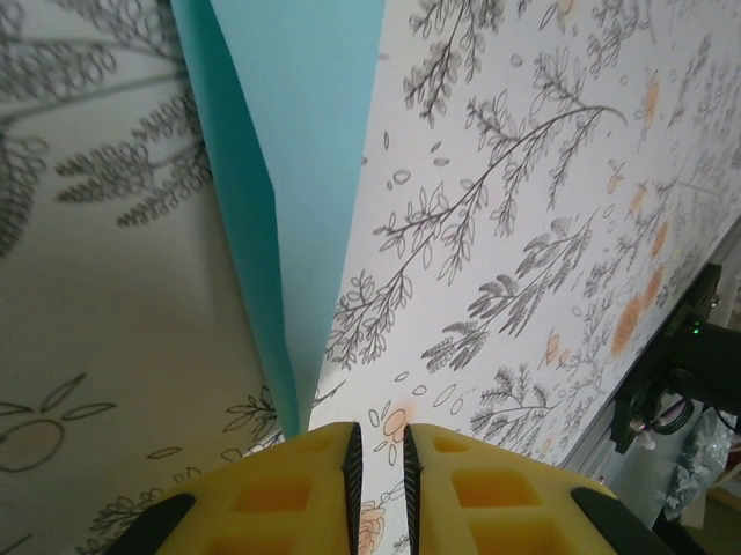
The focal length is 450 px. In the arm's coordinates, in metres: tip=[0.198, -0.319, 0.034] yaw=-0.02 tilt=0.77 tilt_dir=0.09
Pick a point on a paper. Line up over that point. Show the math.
Paper: at (313, 175)
Going straight down, the gripper lands at: (324, 402)
Offset right in the picture ≈ -0.005 m
Offset up in the picture ≈ 0.055 m
Picture right, in the arm's axes = (cos(yaw), sin(yaw)) = (cos(-0.02), sin(-0.02)) = (1.000, -0.020)
Picture up, in the arm's axes = (-sin(yaw), cos(yaw)) = (0.020, 1.000)
Move = offset right × picture right + offset up × picture up = -0.005 × (1.000, -0.020) + 0.055 × (0.020, 1.000) = (-0.004, 0.055) m
Target = tip + move = (0.198, -0.319) + (-0.004, 0.055) = (0.194, -0.264) m
Length of the move = √((-0.004)² + 0.055²) = 0.055 m
Lined up before moving (within 0.02 m)? 0.055 ≥ 0.02, so no
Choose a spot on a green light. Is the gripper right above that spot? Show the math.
Green light: at (696, 331)
Going straight down, the gripper lands at: (324, 402)
Offset right in the picture ≈ 0.345 m
Offset up in the picture ≈ -0.105 m (as if seen from straight overhead; perspective puts the point's pixel above the landing spot)
Picture right, in the arm's axes = (cos(yaw), sin(yaw)) = (cos(-0.02), sin(-0.02)) = (1.000, -0.020)
Picture up, in the arm's axes = (-sin(yaw), cos(yaw)) = (0.020, 1.000)
Move = offset right × picture right + offset up × picture up = 0.345 × (1.000, -0.020) + (-0.105) × (0.020, 1.000) = (0.343, -0.112) m
Target = tip + move = (0.198, -0.319) + (0.343, -0.112) = (0.541, -0.431) m
Length of the move = √(0.343² + (-0.112)²) = 0.361 m
Lined up (within 0.02 m)? 0.361 ≥ 0.02, so no
